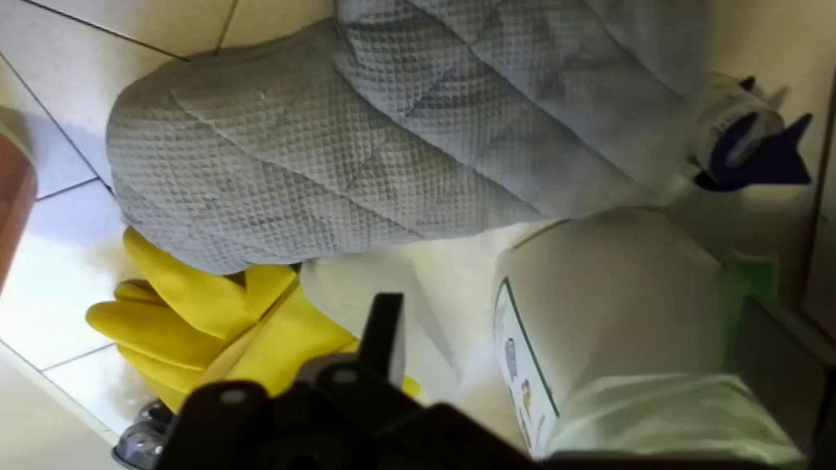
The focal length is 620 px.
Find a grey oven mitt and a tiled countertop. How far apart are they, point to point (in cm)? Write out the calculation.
Grey oven mitt: at (381, 139), depth ≈ 31.8 cm
Tiled countertop: at (137, 4), depth ≈ 27.5 cm
Gap across the image ≈ 11.6 cm
Depth gap = 31.8 − 27.5 = 4.3 cm
Distance = √(gap across the image² + depth gap²) = √(11.6² + 4.3²) = 12.4 cm
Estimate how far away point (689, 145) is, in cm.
39.5
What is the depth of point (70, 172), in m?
0.32
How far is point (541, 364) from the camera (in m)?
0.36
